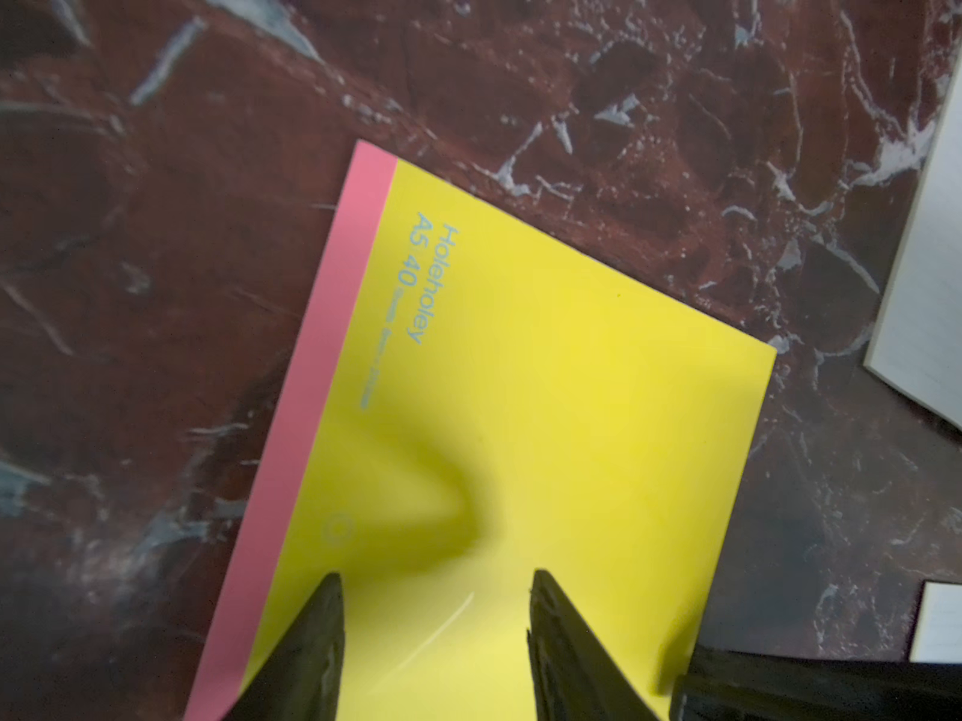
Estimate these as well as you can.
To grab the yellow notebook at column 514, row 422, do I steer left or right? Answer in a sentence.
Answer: Relative to my fingers, the yellow notebook at column 514, row 422 is on my right.
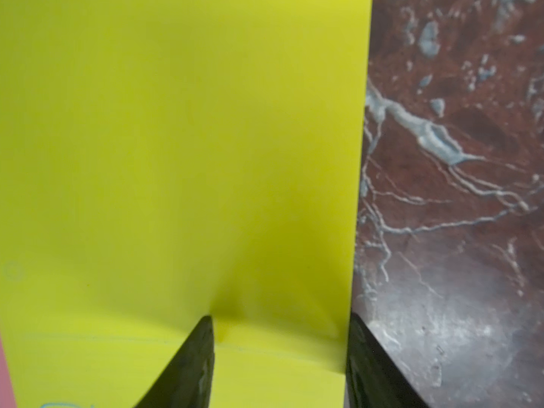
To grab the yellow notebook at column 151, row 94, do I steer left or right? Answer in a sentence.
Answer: Relative to my fingers, the yellow notebook at column 151, row 94 is on my left.
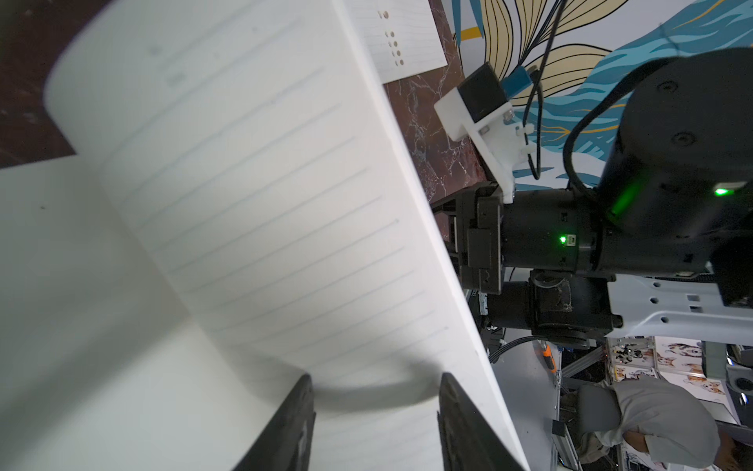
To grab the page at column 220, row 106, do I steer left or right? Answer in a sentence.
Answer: Relative to my fingers, the page at column 220, row 106 is on my left.
